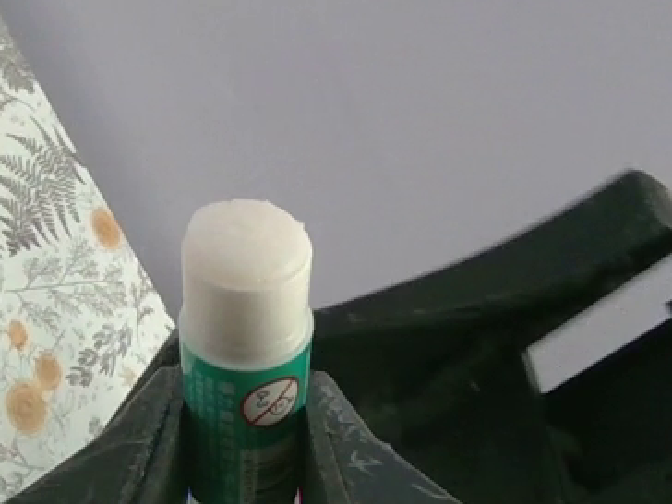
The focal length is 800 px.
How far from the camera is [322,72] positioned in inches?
27.49

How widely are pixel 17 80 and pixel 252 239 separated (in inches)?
25.58

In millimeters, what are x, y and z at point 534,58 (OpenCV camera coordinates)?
(157, -155, 663)

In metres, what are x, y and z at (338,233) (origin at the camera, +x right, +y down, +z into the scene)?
(0.001, -0.017, 0.761)

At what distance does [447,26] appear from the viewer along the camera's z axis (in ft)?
2.181

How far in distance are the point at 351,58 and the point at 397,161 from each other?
0.326 ft

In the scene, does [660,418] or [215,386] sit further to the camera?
[660,418]

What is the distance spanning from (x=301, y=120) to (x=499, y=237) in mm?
205

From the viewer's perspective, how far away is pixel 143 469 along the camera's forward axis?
0.301ft

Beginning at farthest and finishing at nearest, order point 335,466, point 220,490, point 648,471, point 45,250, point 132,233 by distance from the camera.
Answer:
1. point 132,233
2. point 45,250
3. point 648,471
4. point 220,490
5. point 335,466

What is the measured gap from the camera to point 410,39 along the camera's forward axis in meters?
0.674

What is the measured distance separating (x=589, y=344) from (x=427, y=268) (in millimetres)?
158

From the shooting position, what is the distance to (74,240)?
67.8 centimetres

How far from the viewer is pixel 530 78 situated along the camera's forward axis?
26.41 inches

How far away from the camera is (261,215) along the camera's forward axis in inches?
4.26

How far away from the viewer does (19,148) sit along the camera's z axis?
0.647 m

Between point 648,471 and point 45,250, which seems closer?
point 648,471

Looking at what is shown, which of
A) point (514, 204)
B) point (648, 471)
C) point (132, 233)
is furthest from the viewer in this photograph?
point (132, 233)

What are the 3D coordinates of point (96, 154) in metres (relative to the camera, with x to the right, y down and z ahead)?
(-0.230, -0.094, 0.746)

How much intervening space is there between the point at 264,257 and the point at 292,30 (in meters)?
0.613

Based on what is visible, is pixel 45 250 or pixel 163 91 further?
pixel 163 91

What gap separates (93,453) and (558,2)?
62.2 centimetres

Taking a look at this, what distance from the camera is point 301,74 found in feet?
2.303
